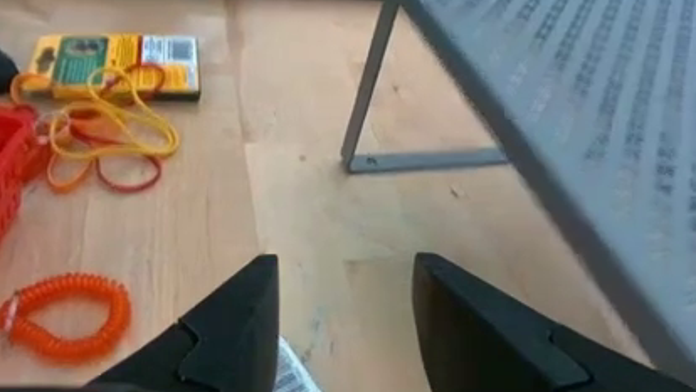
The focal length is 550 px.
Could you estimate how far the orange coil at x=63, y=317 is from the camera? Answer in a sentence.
The camera's distance to the orange coil at x=63, y=317 comes out to 0.245 m.

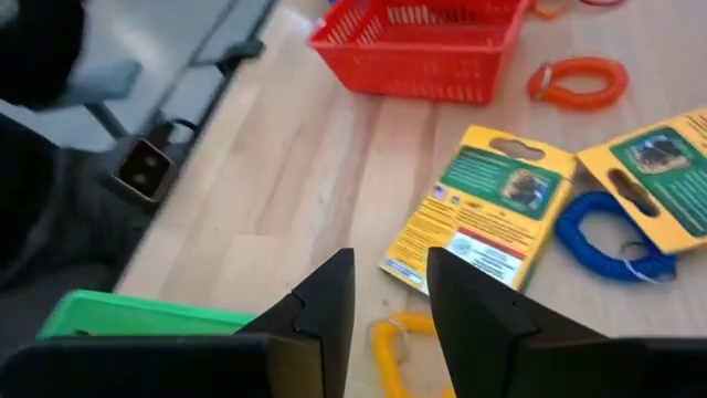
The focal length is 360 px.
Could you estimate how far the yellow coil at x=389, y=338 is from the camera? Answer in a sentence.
The camera's distance to the yellow coil at x=389, y=338 comes out to 0.190 m.

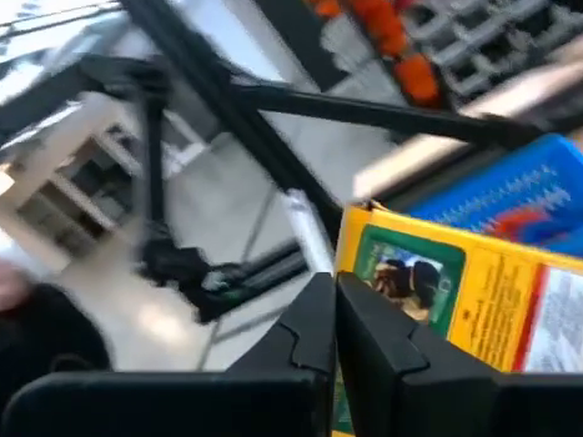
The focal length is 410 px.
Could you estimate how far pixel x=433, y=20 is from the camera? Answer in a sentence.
The camera's distance to pixel x=433, y=20 comes out to 1.809 m.

